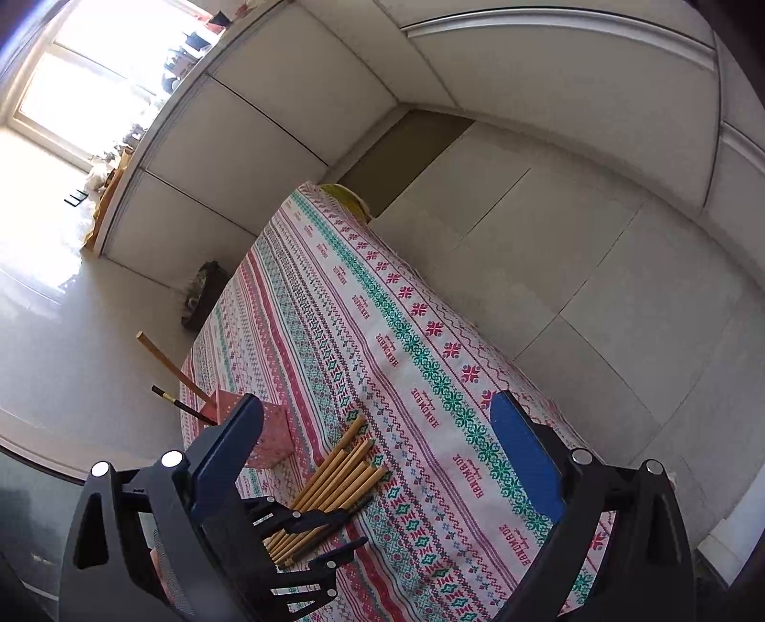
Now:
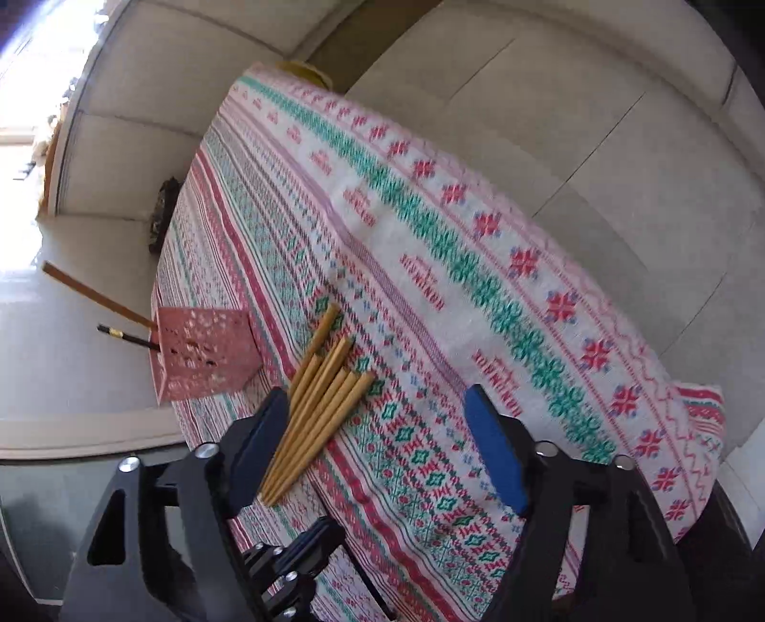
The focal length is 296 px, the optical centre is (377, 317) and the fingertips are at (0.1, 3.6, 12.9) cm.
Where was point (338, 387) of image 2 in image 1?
[358, 474]
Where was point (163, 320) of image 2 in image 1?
[221, 401]
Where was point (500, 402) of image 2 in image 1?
[470, 488]
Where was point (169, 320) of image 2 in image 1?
[224, 402]
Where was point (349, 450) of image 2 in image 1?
[359, 521]
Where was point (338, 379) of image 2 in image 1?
[358, 469]
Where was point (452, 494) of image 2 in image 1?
[433, 551]
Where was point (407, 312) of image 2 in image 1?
[413, 427]
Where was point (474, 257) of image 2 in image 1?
[460, 395]
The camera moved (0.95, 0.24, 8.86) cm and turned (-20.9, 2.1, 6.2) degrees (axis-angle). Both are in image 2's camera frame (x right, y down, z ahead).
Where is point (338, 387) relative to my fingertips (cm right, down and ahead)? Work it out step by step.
Match in image 1: (358, 474)
Lens distortion: too large to triangulate
Depth ≈ 20.2 cm
Right of the camera = (x - centre x) * depth / focal length = (338 - 377) * 20.2 / 296 = -2.7 cm
Down from the camera = (y - centre y) * depth / focal length = (387 - 317) * 20.2 / 296 = 4.8 cm
Offset = (right, down, depth) - fingertips = (-2.7, 4.8, 20.2) - (0.1, 3.6, 12.9) = (-2.8, 1.2, 7.3) cm
Between the fingers? no
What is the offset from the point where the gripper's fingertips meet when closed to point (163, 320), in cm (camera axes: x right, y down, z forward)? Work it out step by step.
Match in image 1: (221, 401)
Lens distortion: too large to triangulate
Depth ≈ 21.0 cm
Right of the camera ≈ -18.8 cm
Down from the camera ≈ 0.3 cm
Offset = (right, down, depth) - fingertips = (-18.8, 0.3, 21.0) - (0.1, 3.6, 12.9) = (-18.9, -3.3, 8.1) cm
Between the fingers? no
